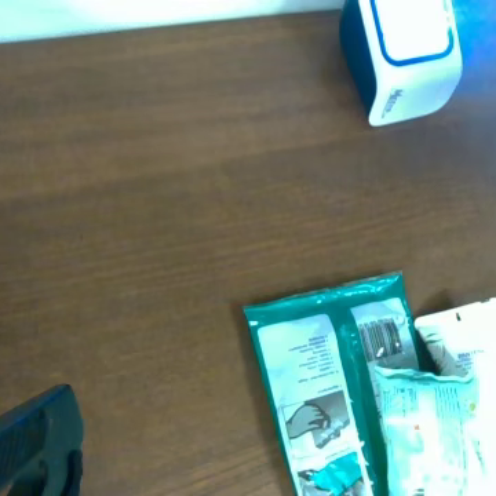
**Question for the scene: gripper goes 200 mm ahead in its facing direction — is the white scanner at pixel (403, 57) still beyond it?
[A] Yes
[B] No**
A

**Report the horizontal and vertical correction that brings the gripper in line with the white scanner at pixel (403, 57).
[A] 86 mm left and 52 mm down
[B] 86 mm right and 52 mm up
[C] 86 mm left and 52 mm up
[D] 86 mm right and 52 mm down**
B

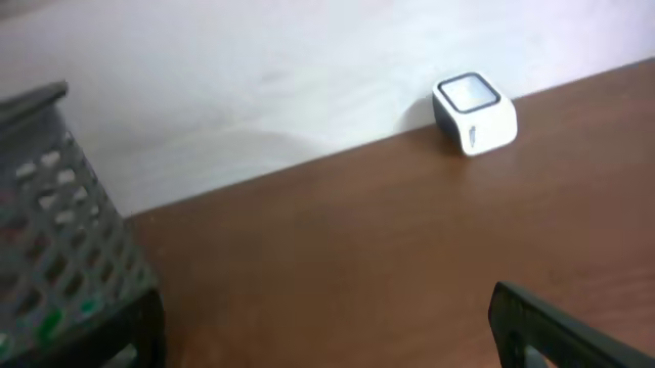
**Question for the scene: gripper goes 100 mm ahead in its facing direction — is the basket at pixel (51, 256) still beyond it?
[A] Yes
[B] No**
A

